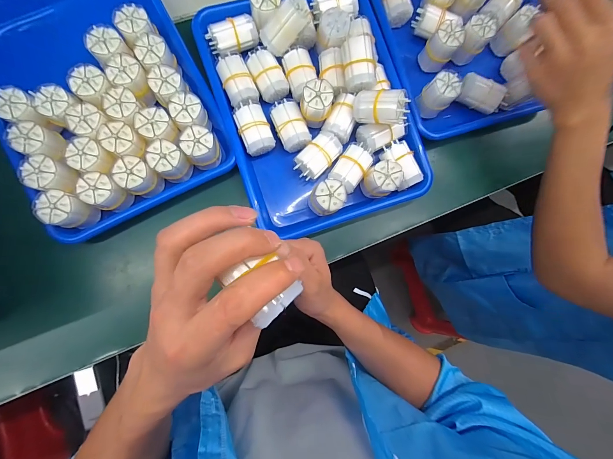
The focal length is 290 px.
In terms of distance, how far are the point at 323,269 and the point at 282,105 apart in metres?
0.218

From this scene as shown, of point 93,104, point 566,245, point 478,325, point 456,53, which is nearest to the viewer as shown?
point 93,104

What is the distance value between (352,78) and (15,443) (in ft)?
3.080

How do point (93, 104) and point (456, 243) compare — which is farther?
point (456, 243)

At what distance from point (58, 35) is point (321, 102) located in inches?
15.67

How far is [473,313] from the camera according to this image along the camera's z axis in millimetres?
723

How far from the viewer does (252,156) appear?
1.265 feet

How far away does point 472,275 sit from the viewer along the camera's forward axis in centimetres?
65.5

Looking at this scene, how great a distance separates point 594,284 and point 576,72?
0.251 meters

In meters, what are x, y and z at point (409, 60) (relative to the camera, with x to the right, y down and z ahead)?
(0.157, -0.256, 0.439)

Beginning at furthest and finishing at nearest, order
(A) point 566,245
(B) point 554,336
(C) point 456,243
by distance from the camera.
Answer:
(C) point 456,243
(B) point 554,336
(A) point 566,245

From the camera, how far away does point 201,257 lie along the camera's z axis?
0.149 m

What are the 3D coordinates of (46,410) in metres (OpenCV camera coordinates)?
(-0.592, 0.413, 0.661)

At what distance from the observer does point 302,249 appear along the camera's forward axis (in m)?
0.309

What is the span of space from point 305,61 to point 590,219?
40.8 centimetres

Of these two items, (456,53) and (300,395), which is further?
(456,53)

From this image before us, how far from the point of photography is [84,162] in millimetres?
323

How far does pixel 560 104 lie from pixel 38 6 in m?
0.674

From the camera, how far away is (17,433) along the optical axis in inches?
23.70

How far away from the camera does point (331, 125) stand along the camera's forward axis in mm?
377

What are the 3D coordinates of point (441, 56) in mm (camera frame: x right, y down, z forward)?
(186, -238, 399)

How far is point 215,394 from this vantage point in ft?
1.122

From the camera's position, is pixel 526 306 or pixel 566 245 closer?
pixel 566 245
